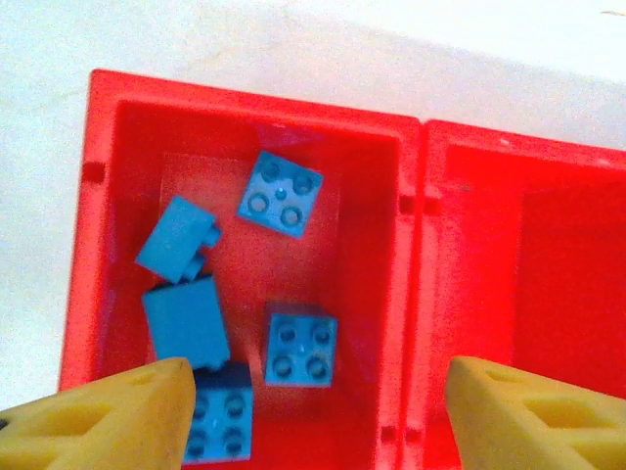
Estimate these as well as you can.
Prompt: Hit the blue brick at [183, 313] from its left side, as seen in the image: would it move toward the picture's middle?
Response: yes

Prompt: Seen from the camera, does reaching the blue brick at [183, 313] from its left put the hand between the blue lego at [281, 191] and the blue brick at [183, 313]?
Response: no

